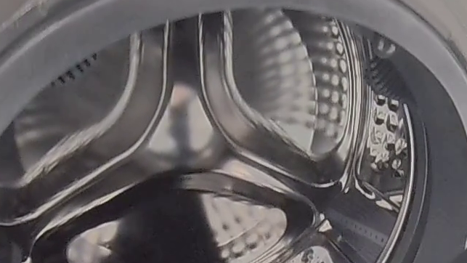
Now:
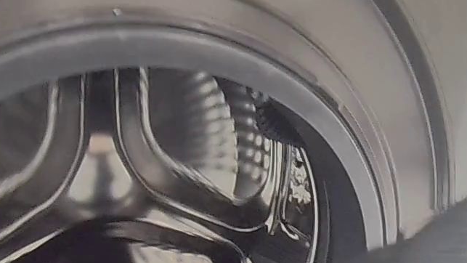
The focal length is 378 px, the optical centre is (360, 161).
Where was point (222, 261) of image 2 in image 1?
[295, 215]
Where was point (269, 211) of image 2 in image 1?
[345, 168]
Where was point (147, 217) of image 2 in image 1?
[223, 169]
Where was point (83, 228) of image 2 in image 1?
[159, 179]
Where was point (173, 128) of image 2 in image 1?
[251, 81]
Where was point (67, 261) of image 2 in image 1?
[141, 212]
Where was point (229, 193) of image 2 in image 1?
[306, 148]
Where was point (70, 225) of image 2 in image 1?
[147, 176]
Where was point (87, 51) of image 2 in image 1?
out of view
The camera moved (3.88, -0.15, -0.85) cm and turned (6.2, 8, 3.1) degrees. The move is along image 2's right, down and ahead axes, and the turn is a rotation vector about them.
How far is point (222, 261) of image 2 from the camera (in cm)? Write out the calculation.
Same point in image 1: (295, 215)
Lens distortion: too large to triangulate
Depth by eye ≈ 53.7 cm
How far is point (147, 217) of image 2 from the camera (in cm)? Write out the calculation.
Same point in image 1: (223, 169)
Lens distortion: too large to triangulate
Depth by eye ≈ 43.5 cm
